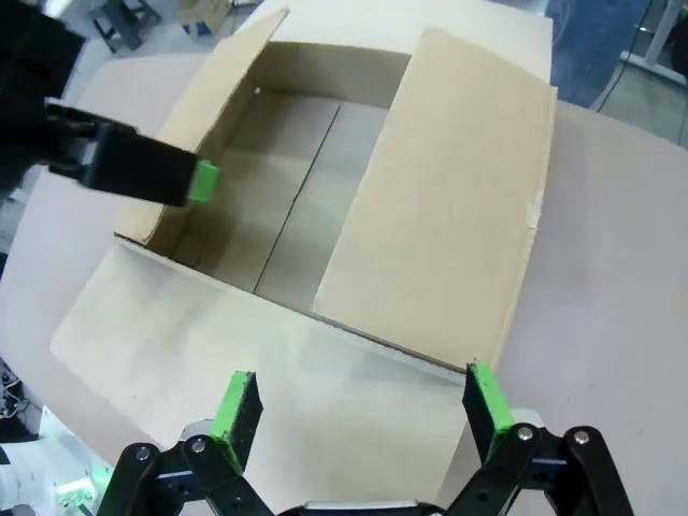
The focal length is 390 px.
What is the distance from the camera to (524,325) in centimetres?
32.7

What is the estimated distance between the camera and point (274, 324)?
268 millimetres

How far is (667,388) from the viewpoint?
27.4 centimetres

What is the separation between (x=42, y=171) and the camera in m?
0.557

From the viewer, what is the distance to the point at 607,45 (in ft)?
1.897

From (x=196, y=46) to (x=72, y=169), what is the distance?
2.123 metres

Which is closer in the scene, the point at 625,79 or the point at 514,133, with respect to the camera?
the point at 514,133

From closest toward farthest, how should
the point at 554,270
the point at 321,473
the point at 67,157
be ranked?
the point at 67,157
the point at 321,473
the point at 554,270

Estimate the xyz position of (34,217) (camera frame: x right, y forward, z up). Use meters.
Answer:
(-0.550, 0.529, 0.087)

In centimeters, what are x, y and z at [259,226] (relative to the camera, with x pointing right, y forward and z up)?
(-9.1, 40.9, 4.4)

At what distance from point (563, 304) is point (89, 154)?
0.372 meters

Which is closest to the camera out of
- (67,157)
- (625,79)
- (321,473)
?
(67,157)

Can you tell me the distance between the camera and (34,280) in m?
0.489

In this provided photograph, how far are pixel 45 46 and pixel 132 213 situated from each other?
202 millimetres

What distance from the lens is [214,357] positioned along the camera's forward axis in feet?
0.870

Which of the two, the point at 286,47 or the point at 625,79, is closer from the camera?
the point at 286,47

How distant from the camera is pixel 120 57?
76.02 inches

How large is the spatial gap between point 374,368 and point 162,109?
49.1 centimetres

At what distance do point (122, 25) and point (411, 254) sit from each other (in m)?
2.553

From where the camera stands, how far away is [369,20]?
0.338 m

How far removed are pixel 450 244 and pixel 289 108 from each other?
30.5 centimetres

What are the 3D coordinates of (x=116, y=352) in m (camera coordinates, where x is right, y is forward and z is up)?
(-0.188, 0.277, -0.070)

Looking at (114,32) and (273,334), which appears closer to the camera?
(273,334)
